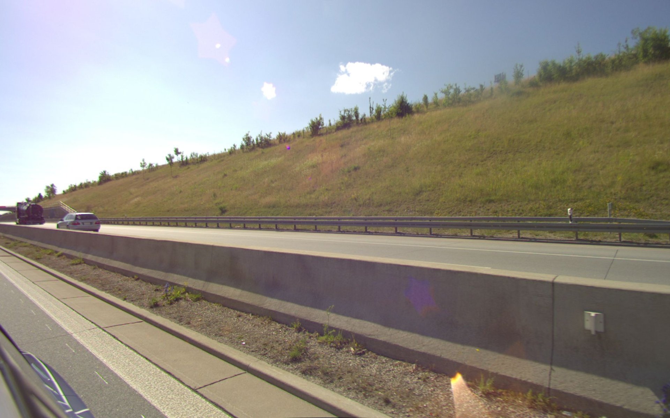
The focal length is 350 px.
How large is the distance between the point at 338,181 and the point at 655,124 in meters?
21.4

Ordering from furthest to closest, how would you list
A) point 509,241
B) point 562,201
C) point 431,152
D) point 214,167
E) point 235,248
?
1. point 214,167
2. point 431,152
3. point 562,201
4. point 509,241
5. point 235,248

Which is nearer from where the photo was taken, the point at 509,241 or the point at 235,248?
the point at 235,248

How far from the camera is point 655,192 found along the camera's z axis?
14.9 metres

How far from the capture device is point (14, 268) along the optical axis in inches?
397

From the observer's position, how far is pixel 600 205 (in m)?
15.4

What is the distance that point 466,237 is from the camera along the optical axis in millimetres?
15983

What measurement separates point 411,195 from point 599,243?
1165 centimetres

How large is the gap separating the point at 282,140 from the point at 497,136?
4490cm

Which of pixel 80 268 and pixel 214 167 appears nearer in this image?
pixel 80 268

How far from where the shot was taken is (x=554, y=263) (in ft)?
27.9

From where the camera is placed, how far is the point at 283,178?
131 feet

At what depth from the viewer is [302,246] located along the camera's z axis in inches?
532

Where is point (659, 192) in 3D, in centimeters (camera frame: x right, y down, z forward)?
(1397, -62, 1475)

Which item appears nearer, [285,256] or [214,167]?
[285,256]

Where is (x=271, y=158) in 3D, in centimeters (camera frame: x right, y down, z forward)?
(-934, -765, 5575)

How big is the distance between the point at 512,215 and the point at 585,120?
1281 centimetres

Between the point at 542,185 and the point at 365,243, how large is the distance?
422 inches

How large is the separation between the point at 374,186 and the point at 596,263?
756 inches

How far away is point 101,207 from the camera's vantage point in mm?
73500

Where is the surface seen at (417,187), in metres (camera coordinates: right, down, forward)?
(6.02, -1.34, 23.88)

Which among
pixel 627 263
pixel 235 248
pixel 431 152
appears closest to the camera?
pixel 627 263

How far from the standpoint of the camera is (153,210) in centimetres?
4990
